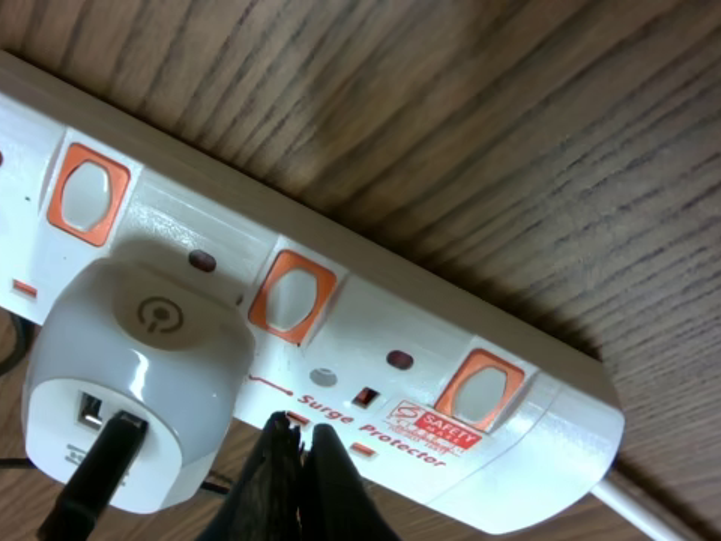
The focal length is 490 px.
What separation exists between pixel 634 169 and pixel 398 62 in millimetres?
58

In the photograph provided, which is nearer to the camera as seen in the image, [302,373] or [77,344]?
[77,344]

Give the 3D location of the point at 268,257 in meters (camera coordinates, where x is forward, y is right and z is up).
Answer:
(0.114, -0.022, 0.003)

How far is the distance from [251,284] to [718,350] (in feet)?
0.42

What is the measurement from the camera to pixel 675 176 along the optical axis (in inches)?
4.52

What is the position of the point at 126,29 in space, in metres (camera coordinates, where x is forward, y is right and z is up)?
(0.107, -0.054, 0.056)

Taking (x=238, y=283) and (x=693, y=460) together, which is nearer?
(x=238, y=283)

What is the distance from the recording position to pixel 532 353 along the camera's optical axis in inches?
5.14

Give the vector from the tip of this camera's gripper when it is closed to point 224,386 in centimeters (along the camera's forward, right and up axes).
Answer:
(0.3, -1.8, 1.1)

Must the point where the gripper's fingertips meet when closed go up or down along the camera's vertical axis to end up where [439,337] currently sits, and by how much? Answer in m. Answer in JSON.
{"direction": "up", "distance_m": 0.018}

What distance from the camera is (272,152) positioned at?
0.12 metres

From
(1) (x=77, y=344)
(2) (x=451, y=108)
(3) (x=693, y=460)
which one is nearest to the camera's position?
(1) (x=77, y=344)

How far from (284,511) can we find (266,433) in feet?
0.08

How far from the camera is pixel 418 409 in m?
0.13

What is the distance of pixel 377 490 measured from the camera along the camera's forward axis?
0.677 ft

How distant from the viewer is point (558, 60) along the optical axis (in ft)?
0.34

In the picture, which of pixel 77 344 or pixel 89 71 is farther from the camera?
pixel 89 71

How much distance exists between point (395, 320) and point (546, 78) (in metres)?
0.06

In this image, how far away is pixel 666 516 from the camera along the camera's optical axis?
0.19m

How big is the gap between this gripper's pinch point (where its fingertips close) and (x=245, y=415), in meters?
0.06

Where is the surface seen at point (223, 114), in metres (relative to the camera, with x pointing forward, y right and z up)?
(0.117, -0.034, 0.038)

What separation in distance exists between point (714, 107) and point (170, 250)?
0.395 ft

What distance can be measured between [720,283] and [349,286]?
0.303 feet

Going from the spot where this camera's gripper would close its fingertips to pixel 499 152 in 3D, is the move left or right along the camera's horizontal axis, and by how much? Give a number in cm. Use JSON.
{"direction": "right", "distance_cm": 4.2}

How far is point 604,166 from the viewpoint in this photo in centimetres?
11.5

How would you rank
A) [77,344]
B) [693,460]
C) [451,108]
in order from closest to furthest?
[77,344] < [451,108] < [693,460]

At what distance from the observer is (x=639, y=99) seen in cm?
10.6
